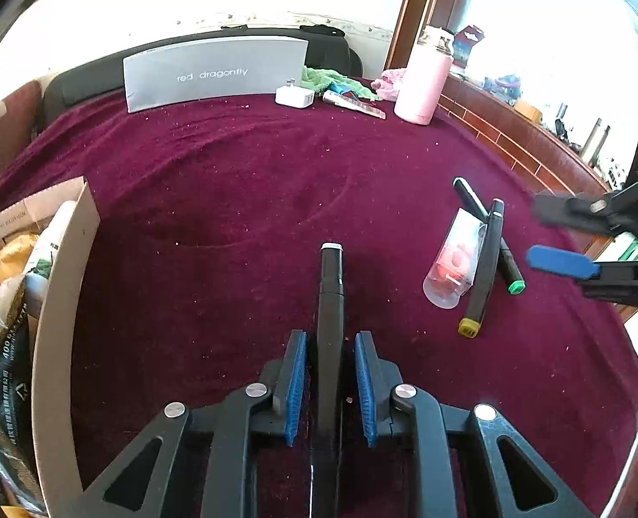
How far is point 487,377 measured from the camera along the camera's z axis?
121 millimetres

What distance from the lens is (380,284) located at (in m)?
0.155

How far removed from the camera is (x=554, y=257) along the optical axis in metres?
0.142

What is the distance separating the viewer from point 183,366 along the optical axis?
10.5cm

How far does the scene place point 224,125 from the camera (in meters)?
0.273

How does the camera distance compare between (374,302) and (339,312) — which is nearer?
(339,312)

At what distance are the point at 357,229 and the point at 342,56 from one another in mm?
1465

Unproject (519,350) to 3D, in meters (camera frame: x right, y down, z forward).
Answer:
(0.134, 0.060, 0.135)

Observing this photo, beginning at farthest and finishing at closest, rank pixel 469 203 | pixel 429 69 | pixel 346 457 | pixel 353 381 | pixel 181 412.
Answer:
pixel 429 69 > pixel 469 203 > pixel 353 381 > pixel 346 457 > pixel 181 412

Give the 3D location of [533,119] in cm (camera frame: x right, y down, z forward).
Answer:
(71.1, -48.6, 58.9)

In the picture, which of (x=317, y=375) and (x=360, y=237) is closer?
(x=317, y=375)

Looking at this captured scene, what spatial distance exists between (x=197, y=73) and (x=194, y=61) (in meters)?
0.020

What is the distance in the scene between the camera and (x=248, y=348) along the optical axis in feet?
0.386

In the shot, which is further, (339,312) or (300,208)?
(300,208)

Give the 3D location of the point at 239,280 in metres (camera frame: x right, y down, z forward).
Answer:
(-0.043, 0.012, 0.142)

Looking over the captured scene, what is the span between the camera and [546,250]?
0.492 feet

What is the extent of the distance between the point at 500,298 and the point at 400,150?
20.8 cm

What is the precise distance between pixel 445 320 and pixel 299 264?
0.094 m

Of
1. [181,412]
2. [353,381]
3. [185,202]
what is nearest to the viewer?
[181,412]

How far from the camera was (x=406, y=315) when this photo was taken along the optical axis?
0.143m

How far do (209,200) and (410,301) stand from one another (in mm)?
154

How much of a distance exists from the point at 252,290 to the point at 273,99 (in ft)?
1.103

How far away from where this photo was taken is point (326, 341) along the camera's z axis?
0.111 meters
